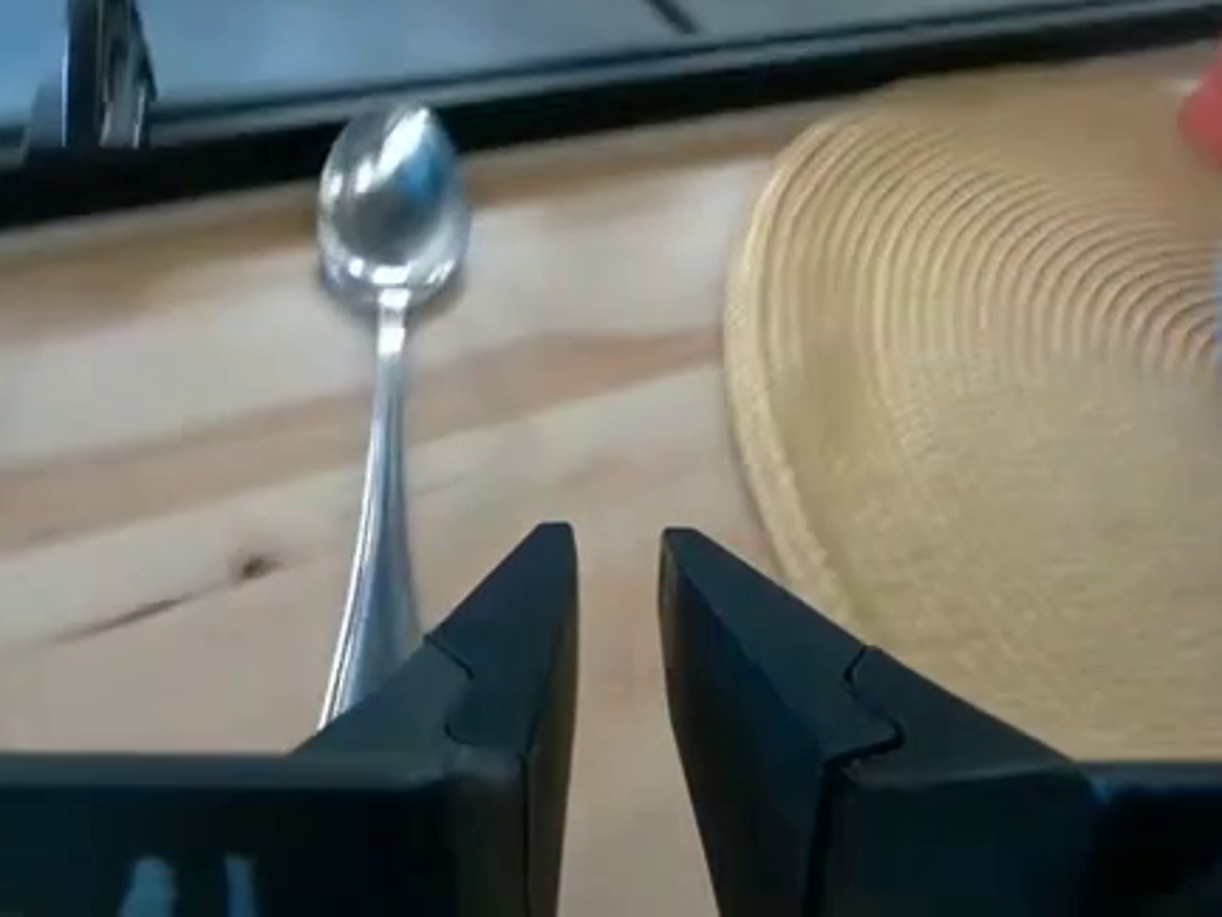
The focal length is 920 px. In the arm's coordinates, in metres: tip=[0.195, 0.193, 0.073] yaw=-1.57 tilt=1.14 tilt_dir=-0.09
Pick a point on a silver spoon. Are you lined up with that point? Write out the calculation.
Silver spoon: pixel (391, 324)
Where the gripper would land if lowered straight down: (524, 832)
Error right in the image ≈ -0.040 m
Error up in the image ≈ 0.125 m
Image right, in the arm's axes = (cos(yaw), sin(yaw)) = (cos(-1.57), sin(-1.57)) = (0.001, -1.000)
Image up, in the arm's axes = (-sin(yaw), cos(yaw)) = (1.000, 0.001)
Move = error right × image right + error up × image up = -0.040 × (0.001, -1.000) + 0.125 × (1.000, 0.001) = (0.125, 0.040) m
Goal = tip + move = (0.195, 0.193) + (0.125, 0.040) = (0.320, 0.233) m
Distance to move = √(0.125² + 0.040²) = 0.131 m
Lined up (within 0.02 m)? 0.131 ≥ 0.02, so no
